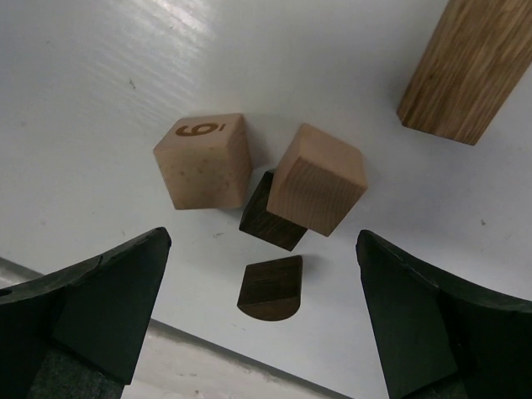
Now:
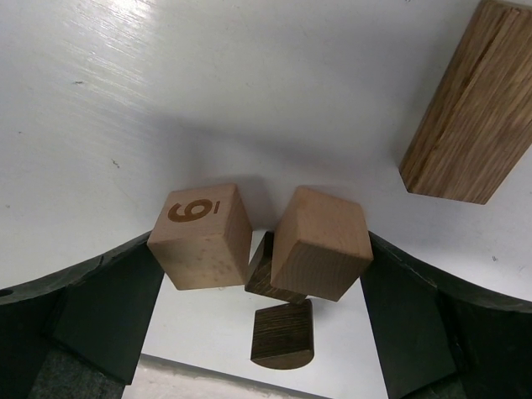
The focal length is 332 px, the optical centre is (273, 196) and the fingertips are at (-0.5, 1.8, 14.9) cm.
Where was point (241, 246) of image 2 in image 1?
[240, 171]
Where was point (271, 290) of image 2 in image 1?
[264, 230]
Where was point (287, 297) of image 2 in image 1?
[279, 240]
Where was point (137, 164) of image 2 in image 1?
[151, 85]
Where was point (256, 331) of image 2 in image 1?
[245, 282]
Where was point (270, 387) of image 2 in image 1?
[252, 363]
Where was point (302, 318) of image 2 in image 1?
[292, 271]
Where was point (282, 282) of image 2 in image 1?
[278, 206]
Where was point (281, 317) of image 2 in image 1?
[271, 270]
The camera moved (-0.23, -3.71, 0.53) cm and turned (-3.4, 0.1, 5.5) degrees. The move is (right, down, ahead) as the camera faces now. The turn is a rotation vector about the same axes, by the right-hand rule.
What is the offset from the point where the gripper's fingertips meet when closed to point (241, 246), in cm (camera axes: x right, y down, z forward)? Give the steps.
Same point in image 1: (240, 171)
Lens distortion: small
Corrected for the turn = (240, 171) rotated by (3.4, -0.1, -5.5) degrees = (236, 154)
Parallax in y = 154 - 246 = -92 px
Pixels from centre = 154 - 196 = -42 px
Depth = (focal length * move down - pixels from centre * move ahead) / parallax = (332 * (-3.71) - (-42) * 0.53) / (-92) = (-1231.72 - (-22.26)) / (-92) = -1209.46 / (-92) = 13.1 cm
Right of the camera = (x - centre x) * depth / focal length = (241 - 273) * 13.1 / 332 = -1.3 cm
Down from the camera = (y - centre y) * depth / focal length = (246 - 196) * 13.1 / 332 = 2.0 cm
Offset = (right, down, depth) - fingertips = (-1.3, 2.0, 13.1) - (-0.5, 1.8, 14.9) = (-0.8, 0.2, -1.8) cm
If I closed now, would that point be between the fingertips? maybe
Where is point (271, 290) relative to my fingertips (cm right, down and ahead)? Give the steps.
Same point in image 1: (264, 230)
Lens distortion: small
Corrected for the turn = (264, 230) rotated by (3.4, -0.1, -5.5) degrees = (266, 211)
Parallax in y = 211 - 290 = -79 px
Pixels from centre = 211 - 196 = 15 px
Depth = (focal length * move down - pixels from centre * move ahead) / parallax = (332 * (-3.71) - 15 * 0.53) / (-79) = (-1231.72 - 7.95) / (-79) = -1239.67 / (-79) = 15.7 cm
Right of the camera = (x - centre x) * depth / focal length = (271 - 273) * 15.7 / 332 = -0.1 cm
Down from the camera = (y - centre y) * depth / focal length = (290 - 196) * 15.7 / 332 = 4.4 cm
Offset = (right, down, depth) - fingertips = (-0.1, 4.4, 15.7) - (-0.5, 1.8, 14.9) = (0.4, 2.6, 0.8) cm
If I closed now, would that point be between the fingertips? no
